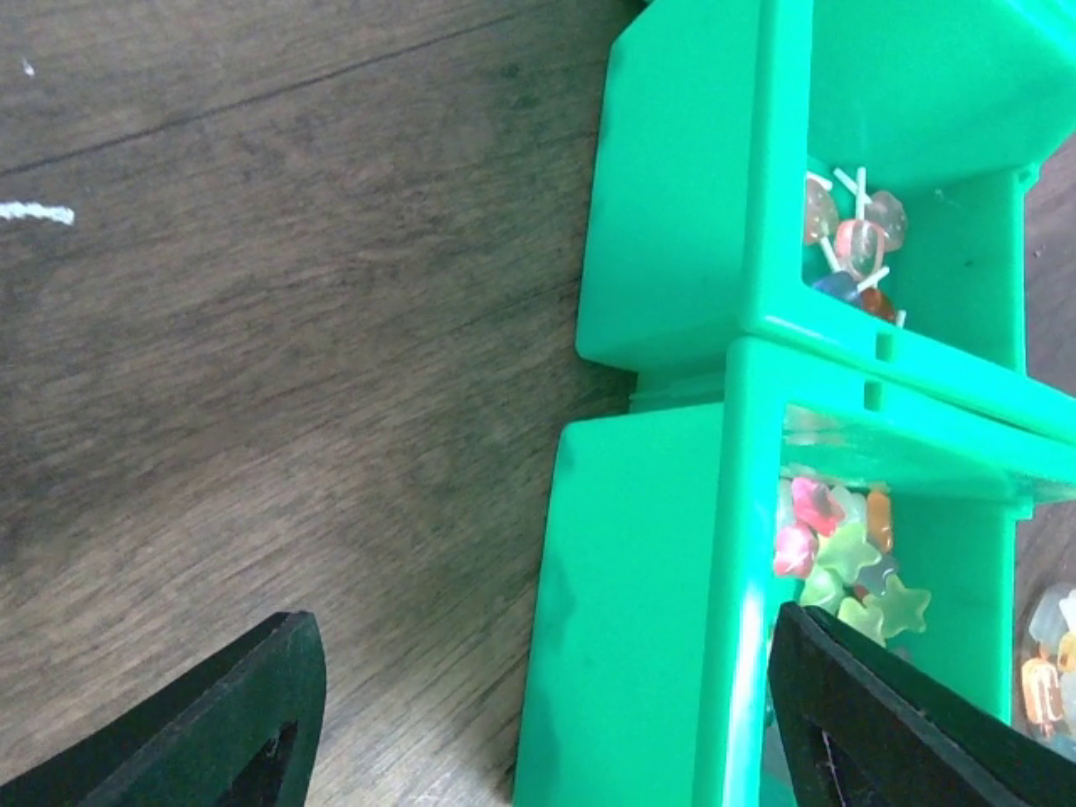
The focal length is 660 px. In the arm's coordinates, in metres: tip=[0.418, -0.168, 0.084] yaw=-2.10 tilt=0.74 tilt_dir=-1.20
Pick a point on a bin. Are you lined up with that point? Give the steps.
Bin: at (733, 96)
Where the gripper would land if lowered straight down: (398, 587)
Error right in the picture: about 0.047 m
Error up in the picture: about 0.102 m
Picture right, in the arm's axes = (cos(yaw), sin(yaw)) = (cos(-2.10), sin(-2.10)) = (-0.505, -0.863)
Picture up, in the arm's axes = (-sin(yaw), cos(yaw)) = (0.863, -0.505)
Move = error right * picture right + error up * picture up = 0.047 * (-0.505, -0.863) + 0.102 * (0.863, -0.505) = (0.064, -0.092) m
Target = tip + move = (0.418, -0.168) + (0.064, -0.092) = (0.482, -0.260) m
Length of the move = sqrt(0.064^2 + (-0.092)^2) = 0.112 m
Lined up (within 0.02 m)? 0.112 >= 0.02, so no
